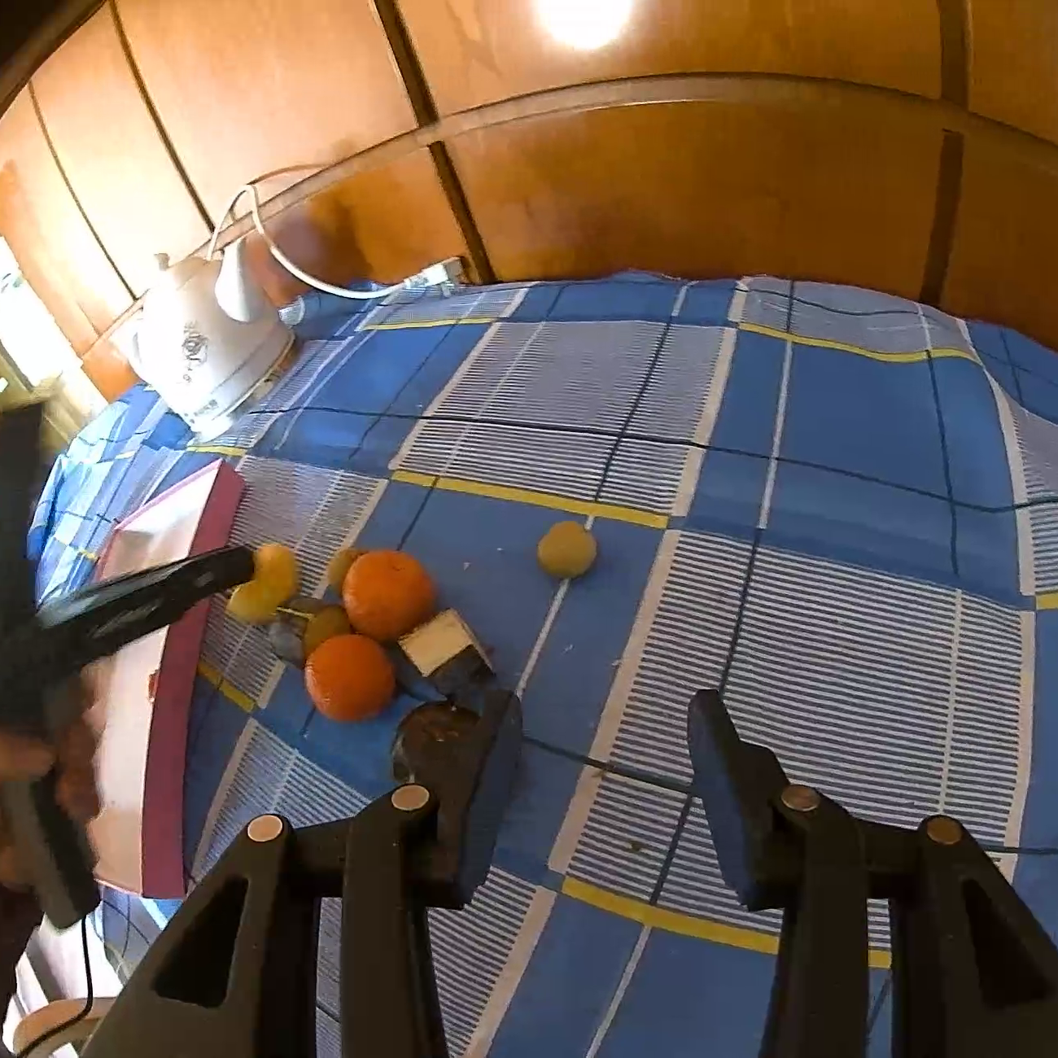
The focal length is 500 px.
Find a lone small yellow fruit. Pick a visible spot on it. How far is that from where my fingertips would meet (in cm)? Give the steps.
Where the fingertips would meet: pixel (608, 706), depth ≈ 12.9 cm
Lone small yellow fruit: pixel (567, 548), depth ≈ 21.0 cm
Forward = object depth - fingertip depth = 21.0 - 12.9 = 8.1 cm
Right of the fingertips ≈ -1.6 cm
Down from the fingertips ≈ -4.5 cm
Straight-line distance = √(forward² + right² + down²) = √(8.1² + (-1.6)² + (-4.5)²) = 9.4 cm
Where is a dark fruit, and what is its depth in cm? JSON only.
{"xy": [426, 736], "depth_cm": 16.9}
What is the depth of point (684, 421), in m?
0.254
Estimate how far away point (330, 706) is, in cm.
17.7
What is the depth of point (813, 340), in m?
0.272
